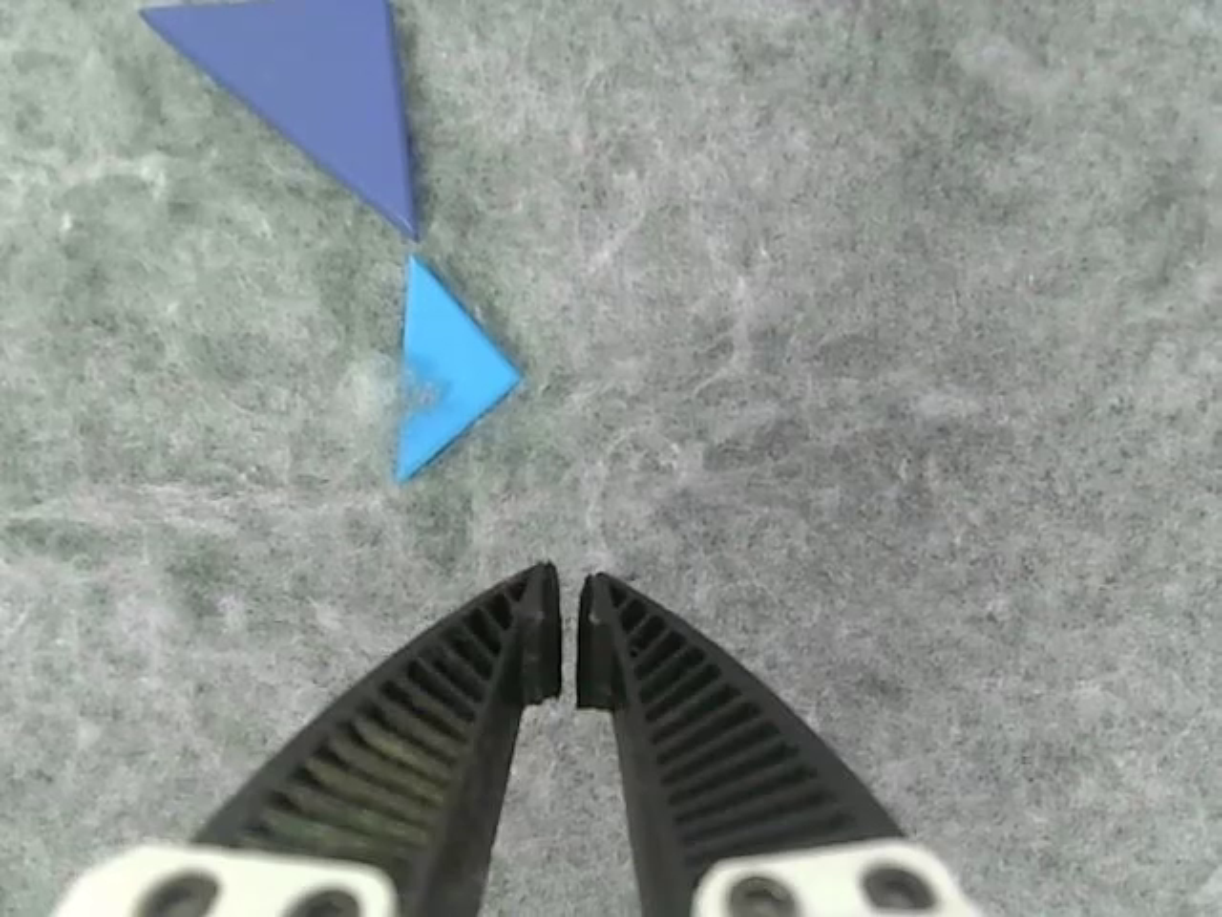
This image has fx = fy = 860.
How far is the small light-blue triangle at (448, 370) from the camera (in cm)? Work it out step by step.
Actual size ≈ 2.4 cm
Edges: (404, 368), (519, 375)
Size in the image = sqrt((519 - 404)^2 + (375 - 368)^2) = 115 px
Distance = focal length * actual size / size in the image = 860 * 2.4 / 115 = 17.9 cm
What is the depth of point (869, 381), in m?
0.20
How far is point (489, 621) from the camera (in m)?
0.12
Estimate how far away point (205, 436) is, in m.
0.18
